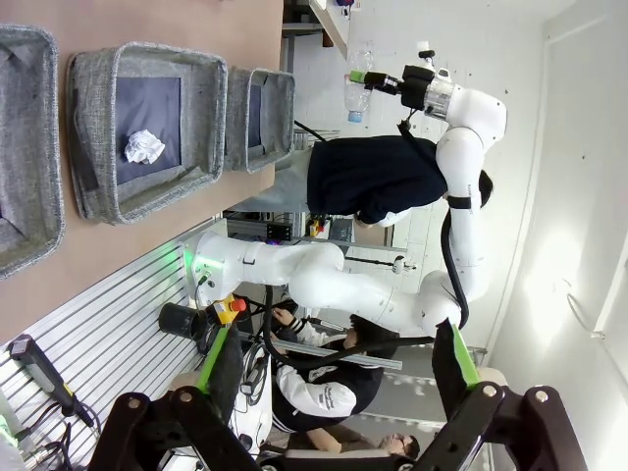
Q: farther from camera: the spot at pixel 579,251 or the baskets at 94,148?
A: Looks like the spot at pixel 579,251.
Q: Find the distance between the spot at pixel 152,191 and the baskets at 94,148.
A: Roughly 0.6 feet in a straight line.
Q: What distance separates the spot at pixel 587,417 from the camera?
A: Roughly 5.3 feet.
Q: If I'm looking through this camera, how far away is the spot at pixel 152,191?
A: The depth is 1.7 feet.
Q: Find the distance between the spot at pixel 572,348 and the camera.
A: It's roughly 6.7 feet from the lens.
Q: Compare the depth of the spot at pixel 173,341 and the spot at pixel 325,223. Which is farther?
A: It would be the spot at pixel 325,223.
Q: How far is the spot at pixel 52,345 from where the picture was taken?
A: Estimated at 1.6 feet.
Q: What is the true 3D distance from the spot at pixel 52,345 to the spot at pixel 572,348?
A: It comes to 9.4 feet.
